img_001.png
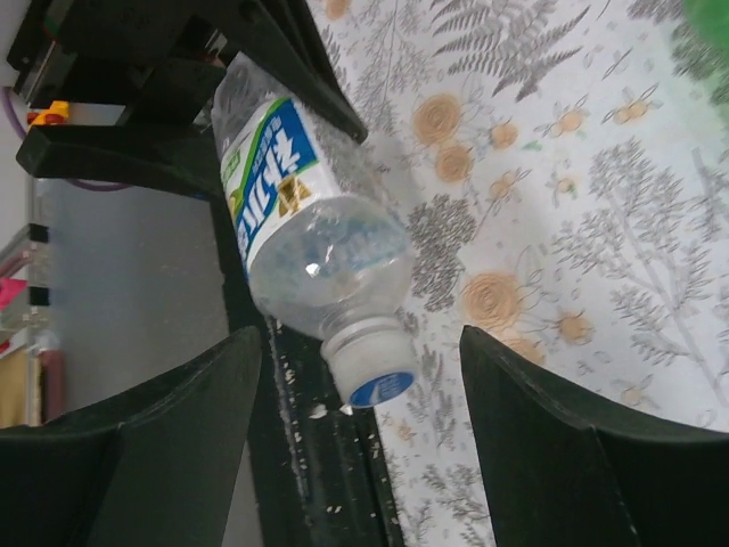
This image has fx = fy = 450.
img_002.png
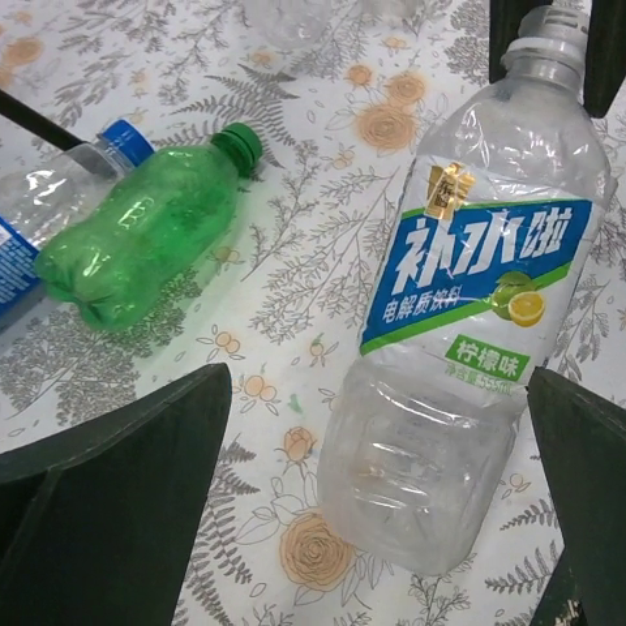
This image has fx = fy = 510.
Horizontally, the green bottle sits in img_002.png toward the left.
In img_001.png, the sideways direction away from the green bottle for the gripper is left.
